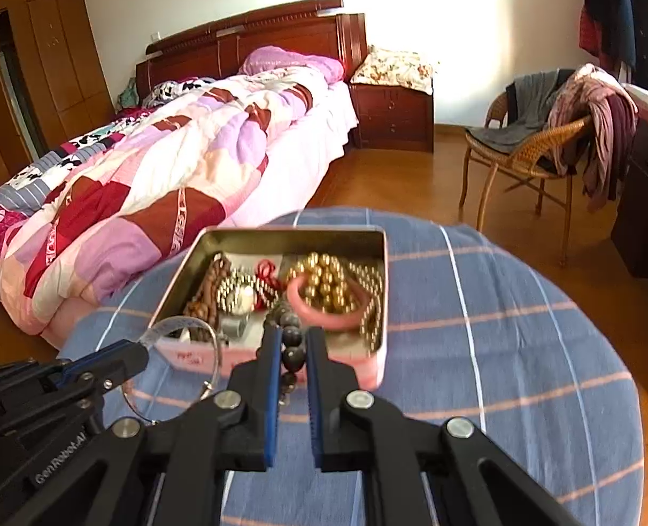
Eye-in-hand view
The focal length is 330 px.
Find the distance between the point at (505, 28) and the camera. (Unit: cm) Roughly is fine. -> 154cm.
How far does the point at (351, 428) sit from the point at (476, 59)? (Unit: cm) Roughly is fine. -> 246cm.
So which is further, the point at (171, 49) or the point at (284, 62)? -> The point at (171, 49).
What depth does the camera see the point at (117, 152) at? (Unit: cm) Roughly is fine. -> 86cm.
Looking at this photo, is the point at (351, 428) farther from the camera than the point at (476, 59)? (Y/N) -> N.
